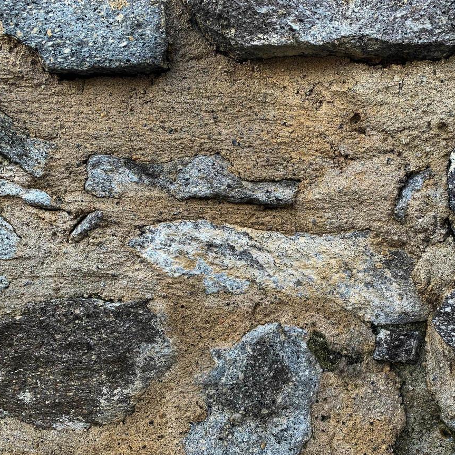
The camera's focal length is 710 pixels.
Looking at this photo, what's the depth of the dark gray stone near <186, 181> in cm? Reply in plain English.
Close to 59.2 cm.
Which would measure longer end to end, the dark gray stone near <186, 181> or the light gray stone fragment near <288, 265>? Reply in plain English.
Larger one: the light gray stone fragment.
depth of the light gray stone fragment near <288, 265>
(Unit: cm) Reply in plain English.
Maybe 60.7 cm.
